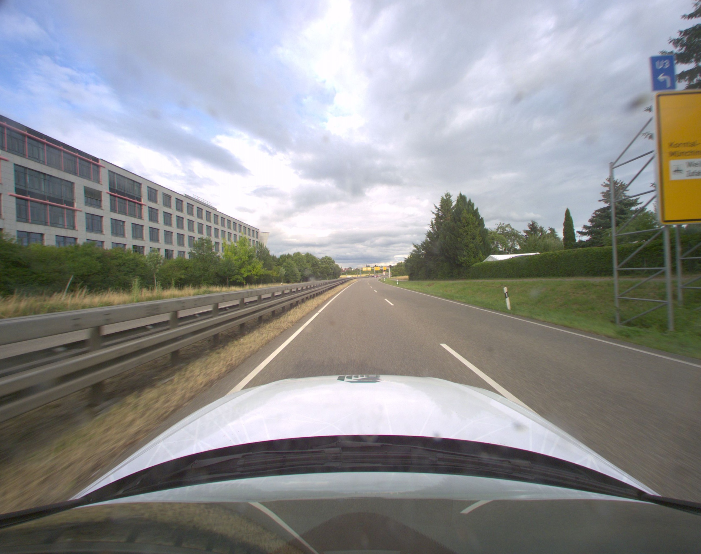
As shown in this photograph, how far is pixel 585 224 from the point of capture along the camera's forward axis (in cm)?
3203

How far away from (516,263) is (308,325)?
24961 mm

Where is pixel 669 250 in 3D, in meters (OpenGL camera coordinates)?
(16.30, 1.31, -13.63)

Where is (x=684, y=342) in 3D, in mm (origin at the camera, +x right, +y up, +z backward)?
(6987, -1415, -5572)

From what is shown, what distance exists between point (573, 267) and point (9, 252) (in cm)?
4139

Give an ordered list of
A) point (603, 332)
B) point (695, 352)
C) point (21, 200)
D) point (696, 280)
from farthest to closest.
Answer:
point (21, 200)
point (696, 280)
point (603, 332)
point (695, 352)

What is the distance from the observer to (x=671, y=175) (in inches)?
256

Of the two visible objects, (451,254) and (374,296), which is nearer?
(374,296)

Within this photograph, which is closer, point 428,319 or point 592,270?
point 428,319

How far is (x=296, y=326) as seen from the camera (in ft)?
27.1

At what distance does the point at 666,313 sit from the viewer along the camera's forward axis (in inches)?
289

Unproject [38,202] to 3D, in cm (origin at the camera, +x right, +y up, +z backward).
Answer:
(-3489, 793, -2886)

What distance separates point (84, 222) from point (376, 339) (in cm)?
4547

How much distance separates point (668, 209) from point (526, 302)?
324 inches

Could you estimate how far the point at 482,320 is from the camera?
8.52 metres

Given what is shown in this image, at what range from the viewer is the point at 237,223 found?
77.2 m

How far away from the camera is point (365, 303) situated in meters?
15.0

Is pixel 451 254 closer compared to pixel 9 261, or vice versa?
pixel 9 261

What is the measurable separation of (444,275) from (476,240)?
33.8 feet

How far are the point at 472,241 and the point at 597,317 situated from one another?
95.5 feet

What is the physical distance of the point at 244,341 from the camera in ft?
19.8

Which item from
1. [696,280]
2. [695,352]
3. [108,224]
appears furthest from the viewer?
[108,224]

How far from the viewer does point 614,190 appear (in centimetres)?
759
